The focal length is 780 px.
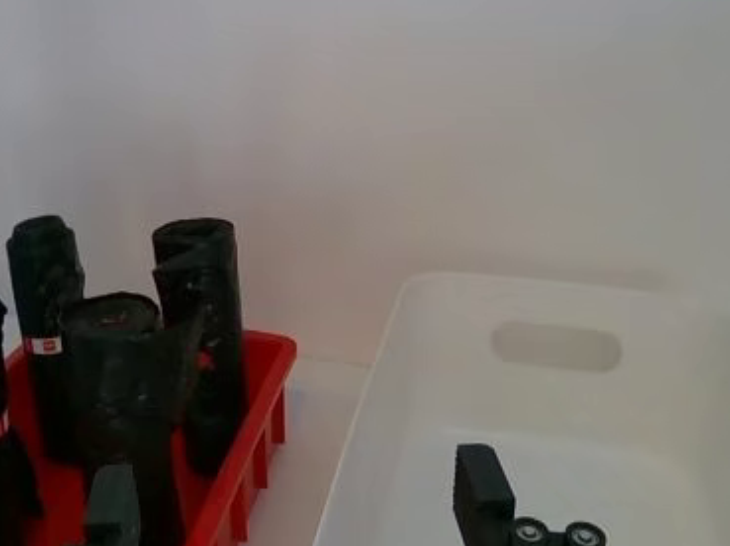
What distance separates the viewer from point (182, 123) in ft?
1.843

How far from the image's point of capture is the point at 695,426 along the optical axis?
1.589 feet

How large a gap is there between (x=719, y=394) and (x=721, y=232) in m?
0.118

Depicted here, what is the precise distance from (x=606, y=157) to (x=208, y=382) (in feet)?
0.953

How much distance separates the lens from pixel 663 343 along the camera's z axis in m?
0.487

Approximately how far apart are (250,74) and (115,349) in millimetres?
276

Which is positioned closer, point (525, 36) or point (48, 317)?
point (48, 317)

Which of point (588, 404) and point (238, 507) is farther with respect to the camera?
point (588, 404)

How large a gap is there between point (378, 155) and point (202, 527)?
28.9 cm

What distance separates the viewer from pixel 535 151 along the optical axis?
525 millimetres

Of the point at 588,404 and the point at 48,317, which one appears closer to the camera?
the point at 48,317

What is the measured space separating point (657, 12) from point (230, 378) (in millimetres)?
334

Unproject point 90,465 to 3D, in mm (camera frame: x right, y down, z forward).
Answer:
(-127, 89, 352)

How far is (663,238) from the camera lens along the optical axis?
535 millimetres

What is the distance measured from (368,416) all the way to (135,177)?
0.306 metres

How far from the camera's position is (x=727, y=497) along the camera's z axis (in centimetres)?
43.4

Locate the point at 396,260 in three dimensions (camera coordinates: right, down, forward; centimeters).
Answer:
(2.2, -1.0, 57.9)

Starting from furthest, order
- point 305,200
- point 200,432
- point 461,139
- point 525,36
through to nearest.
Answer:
point 305,200 > point 461,139 > point 525,36 > point 200,432

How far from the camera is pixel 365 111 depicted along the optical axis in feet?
1.755

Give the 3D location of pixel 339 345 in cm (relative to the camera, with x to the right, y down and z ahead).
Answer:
(-2.1, 5.6, 61.9)

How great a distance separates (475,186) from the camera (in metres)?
0.543

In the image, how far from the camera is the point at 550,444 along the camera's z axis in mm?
524

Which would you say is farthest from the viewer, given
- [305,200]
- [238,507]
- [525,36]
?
[305,200]
